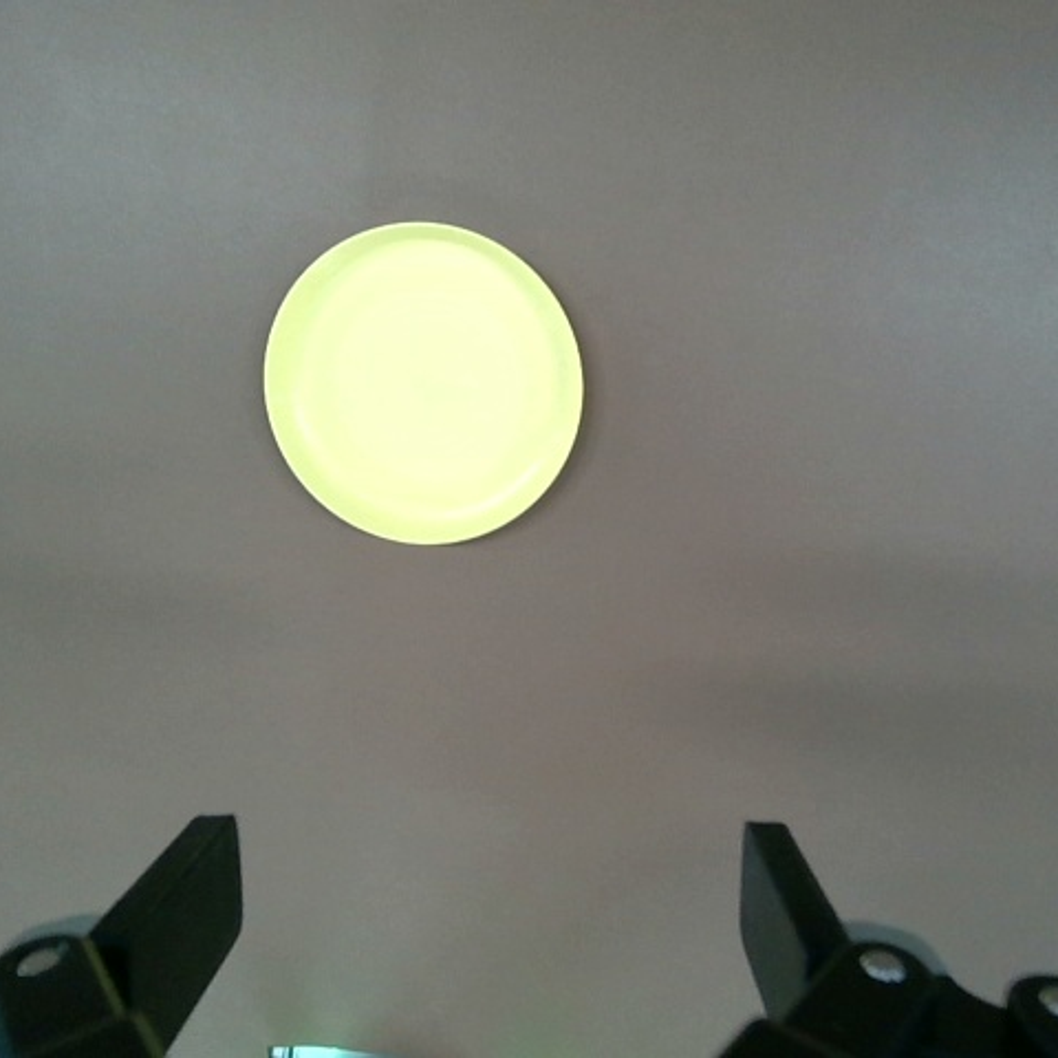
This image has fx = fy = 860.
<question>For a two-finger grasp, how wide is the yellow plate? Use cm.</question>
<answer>Somewhere near 18.7 centimetres.</answer>
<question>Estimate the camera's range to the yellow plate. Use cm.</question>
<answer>The yellow plate sits about 50.9 centimetres away.</answer>
